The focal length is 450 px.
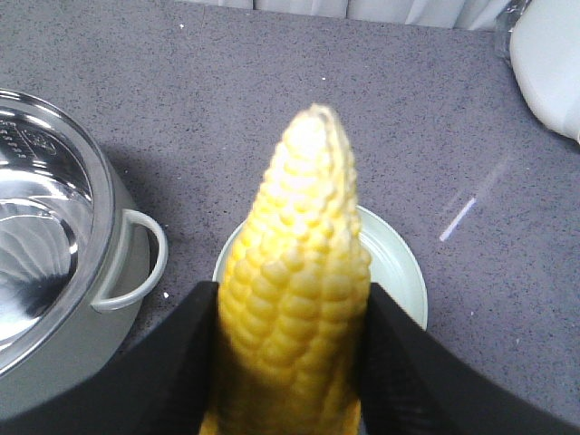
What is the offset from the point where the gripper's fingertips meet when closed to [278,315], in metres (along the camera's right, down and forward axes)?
(-0.002, -0.006, -0.025)

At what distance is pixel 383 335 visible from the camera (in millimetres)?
92

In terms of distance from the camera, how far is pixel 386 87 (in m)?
0.54

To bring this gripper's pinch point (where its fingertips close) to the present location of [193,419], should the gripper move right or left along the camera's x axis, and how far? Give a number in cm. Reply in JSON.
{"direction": "left", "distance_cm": 1.9}

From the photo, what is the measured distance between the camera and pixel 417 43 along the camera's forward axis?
57.3 centimetres

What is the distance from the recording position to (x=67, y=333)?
0.29 metres

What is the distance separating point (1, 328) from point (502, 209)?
46.8cm

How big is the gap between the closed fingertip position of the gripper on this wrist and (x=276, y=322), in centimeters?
2.5

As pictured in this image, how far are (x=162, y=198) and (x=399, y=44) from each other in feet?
1.16

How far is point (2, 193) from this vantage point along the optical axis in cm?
39.7

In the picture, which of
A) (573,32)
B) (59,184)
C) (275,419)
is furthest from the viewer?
(573,32)

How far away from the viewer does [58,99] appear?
51.1cm

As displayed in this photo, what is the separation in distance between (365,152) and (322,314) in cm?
40.8

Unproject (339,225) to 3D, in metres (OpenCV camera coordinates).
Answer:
(0.011, 0.005, 0.099)

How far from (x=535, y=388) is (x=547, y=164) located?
239 mm

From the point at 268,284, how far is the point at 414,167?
41.5 cm

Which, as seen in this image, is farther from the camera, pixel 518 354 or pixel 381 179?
pixel 381 179

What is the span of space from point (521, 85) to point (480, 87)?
46mm

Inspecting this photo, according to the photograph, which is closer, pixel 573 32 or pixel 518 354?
pixel 518 354

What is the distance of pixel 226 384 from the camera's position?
0.337 ft

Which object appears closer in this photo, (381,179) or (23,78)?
(381,179)

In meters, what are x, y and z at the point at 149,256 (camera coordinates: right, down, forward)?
(-0.116, 0.044, 0.371)

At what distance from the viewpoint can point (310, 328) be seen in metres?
0.10

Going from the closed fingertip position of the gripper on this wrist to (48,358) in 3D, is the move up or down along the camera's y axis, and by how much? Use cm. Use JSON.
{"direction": "down", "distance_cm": 7.0}

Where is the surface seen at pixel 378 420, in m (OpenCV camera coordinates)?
(0.019, 0.046, 0.095)

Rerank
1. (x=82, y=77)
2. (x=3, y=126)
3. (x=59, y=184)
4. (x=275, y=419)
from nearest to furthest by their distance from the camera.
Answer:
(x=275, y=419) < (x=3, y=126) < (x=59, y=184) < (x=82, y=77)

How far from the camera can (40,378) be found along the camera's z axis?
303mm
